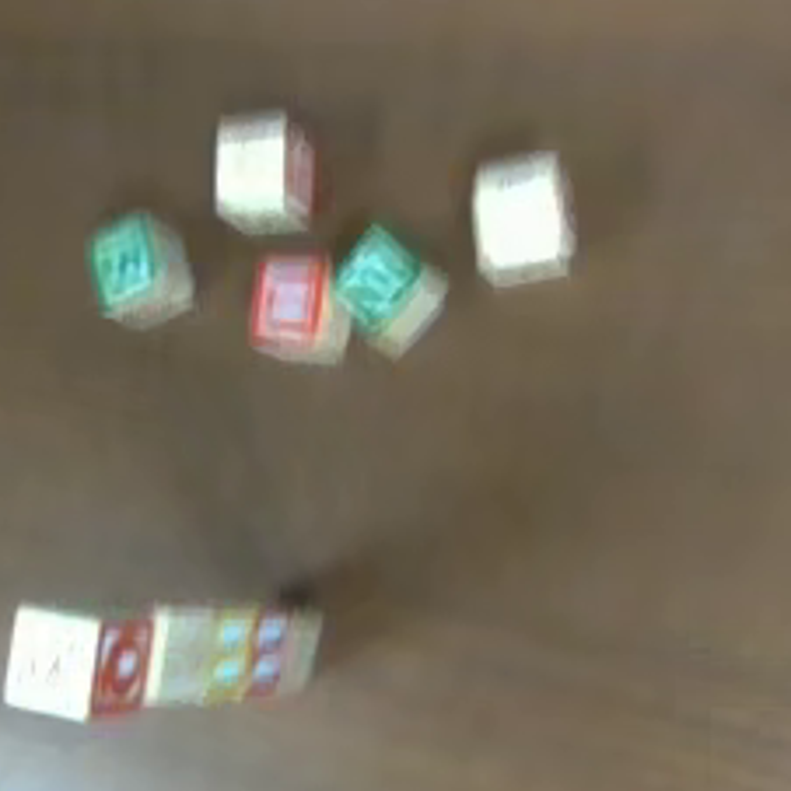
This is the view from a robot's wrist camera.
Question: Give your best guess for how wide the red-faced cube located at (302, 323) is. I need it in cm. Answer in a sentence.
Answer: It measures about 3.8 centimetres.

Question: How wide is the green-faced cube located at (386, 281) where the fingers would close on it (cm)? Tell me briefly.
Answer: Best guess: 4.0 centimetres.

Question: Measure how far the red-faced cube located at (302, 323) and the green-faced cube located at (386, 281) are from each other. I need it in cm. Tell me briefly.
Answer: 3.8 centimetres or so.

